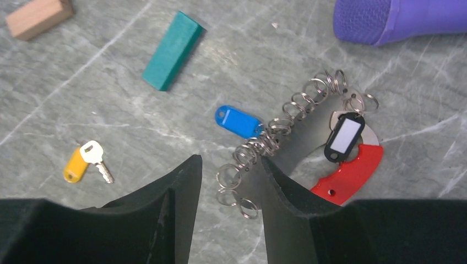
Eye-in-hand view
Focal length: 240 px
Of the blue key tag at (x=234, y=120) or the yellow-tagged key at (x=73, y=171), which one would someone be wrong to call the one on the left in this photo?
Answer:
the blue key tag
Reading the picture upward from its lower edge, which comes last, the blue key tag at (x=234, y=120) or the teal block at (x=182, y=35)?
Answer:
the teal block
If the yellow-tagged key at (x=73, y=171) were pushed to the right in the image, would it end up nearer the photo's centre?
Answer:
yes
